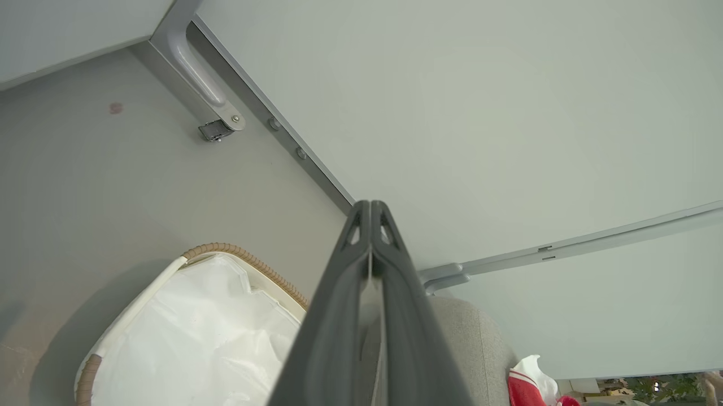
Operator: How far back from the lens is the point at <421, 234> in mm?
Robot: 821 mm
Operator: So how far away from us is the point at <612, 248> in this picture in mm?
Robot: 722 mm
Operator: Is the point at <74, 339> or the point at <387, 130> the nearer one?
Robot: the point at <74, 339>
